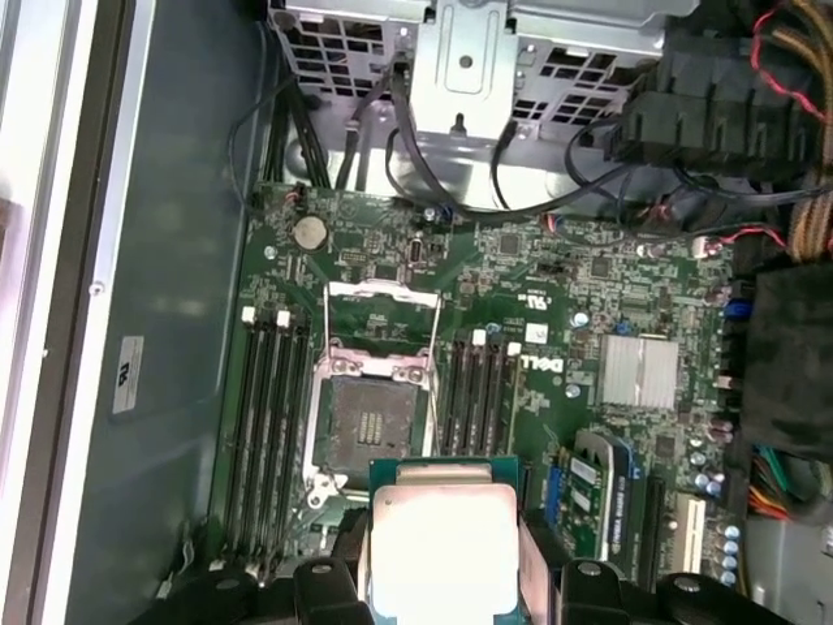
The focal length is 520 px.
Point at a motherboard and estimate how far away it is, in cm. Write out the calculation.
Pixel: (400, 331)
Endpoints: (226, 375), (730, 428)
Apparent size = √((730 - 226)² + (428 - 375)²) = 507 px
True size ≈ 30.6 cm
Depth = focal length × true size / apparent size = 520 × 30.6 / 507 = 31.4 cm
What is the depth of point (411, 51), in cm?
26.5
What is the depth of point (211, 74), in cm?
23.9
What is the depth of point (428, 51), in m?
0.243
